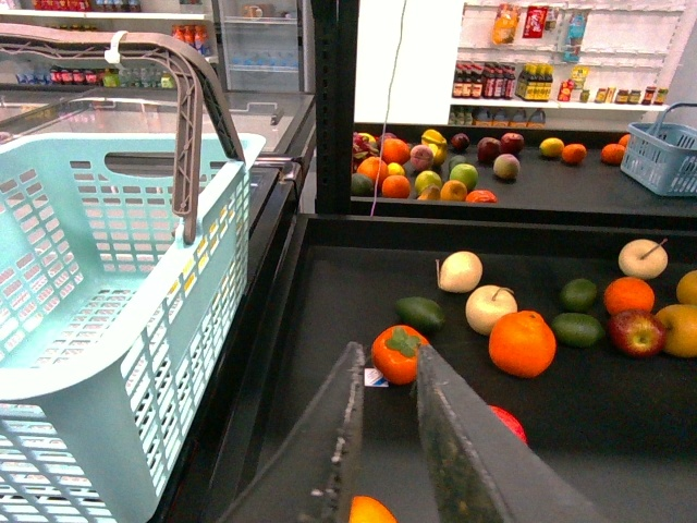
In this picture, how far from the camera is the spot at <75, 440>? A rough figure will do. Answer: 22 cm.
The spot at <147, 475> further away than the persimmon at pixel <396, 367>? (Y/N) Answer: N.
What's the range from the camera to the spot at <35, 475>? A rough figure will do. Answer: 25 cm.
In this image, is the spot at <75, 321> over 85 cm away from the camera? (Y/N) Answer: N.
How far into the scene is the spot at <501, 170>, counting from the camera? A rough figure will do. Answer: 139 cm.
